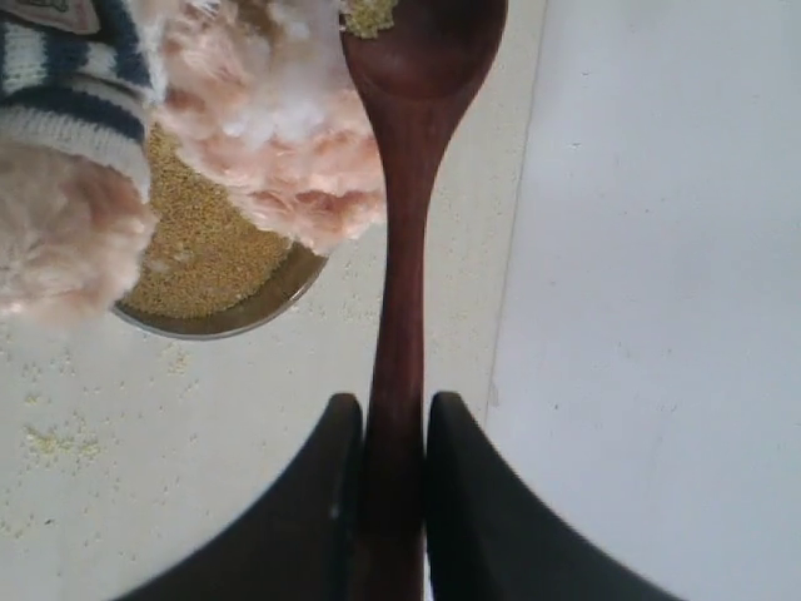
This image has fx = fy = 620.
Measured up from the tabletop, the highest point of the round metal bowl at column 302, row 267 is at 2.4 inches.
